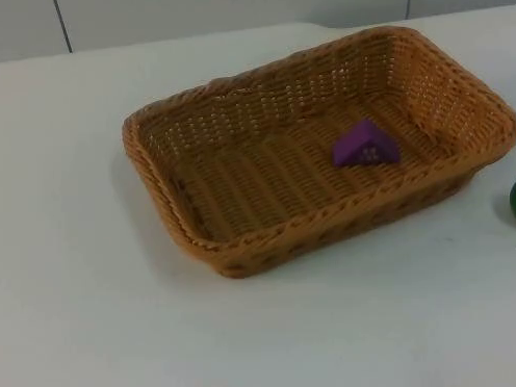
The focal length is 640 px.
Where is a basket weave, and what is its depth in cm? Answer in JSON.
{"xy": [229, 154], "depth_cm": 61.9}
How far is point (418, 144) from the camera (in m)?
0.605
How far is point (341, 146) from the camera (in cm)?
59.0
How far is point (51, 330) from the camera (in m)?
0.507
